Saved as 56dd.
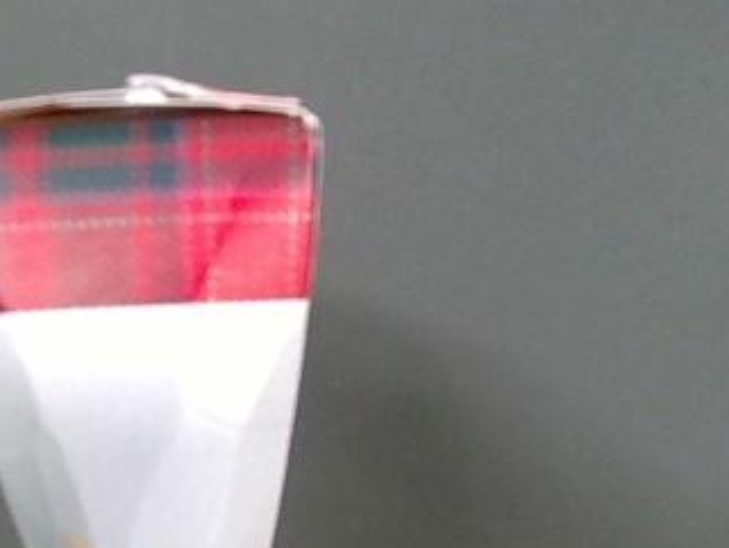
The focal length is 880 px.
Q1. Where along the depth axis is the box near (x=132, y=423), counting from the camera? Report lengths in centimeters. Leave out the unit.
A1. 9.6

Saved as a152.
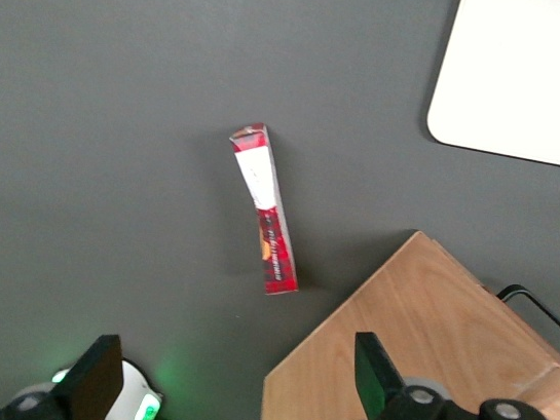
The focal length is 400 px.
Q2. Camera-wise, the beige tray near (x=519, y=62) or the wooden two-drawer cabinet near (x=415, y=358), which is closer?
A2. wooden two-drawer cabinet

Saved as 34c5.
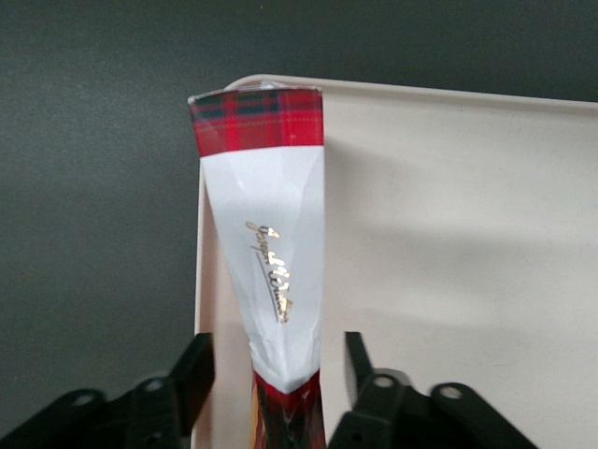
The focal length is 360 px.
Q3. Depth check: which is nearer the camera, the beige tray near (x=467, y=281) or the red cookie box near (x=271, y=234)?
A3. red cookie box

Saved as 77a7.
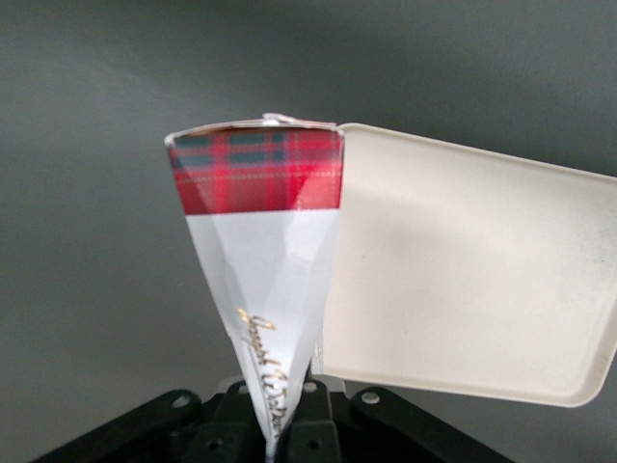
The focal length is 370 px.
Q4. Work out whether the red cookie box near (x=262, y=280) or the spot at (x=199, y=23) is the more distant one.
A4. spot at (x=199, y=23)

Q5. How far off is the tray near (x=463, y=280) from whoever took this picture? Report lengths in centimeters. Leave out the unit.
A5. 40.6

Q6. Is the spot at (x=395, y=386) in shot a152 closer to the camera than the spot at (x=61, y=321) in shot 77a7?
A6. Yes.

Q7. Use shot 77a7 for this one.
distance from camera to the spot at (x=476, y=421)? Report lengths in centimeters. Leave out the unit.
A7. 44.7

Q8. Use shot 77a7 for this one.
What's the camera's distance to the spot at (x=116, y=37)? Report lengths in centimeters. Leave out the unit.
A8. 33.6

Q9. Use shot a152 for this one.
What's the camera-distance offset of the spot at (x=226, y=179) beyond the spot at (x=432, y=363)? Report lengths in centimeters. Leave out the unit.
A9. 18.2

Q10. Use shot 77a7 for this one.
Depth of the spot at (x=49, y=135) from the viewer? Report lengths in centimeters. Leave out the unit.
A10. 34.9

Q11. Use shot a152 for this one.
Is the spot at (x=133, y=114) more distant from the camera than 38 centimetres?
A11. Yes.

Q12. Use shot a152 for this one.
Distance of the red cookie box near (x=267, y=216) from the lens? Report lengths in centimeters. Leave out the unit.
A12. 47.7

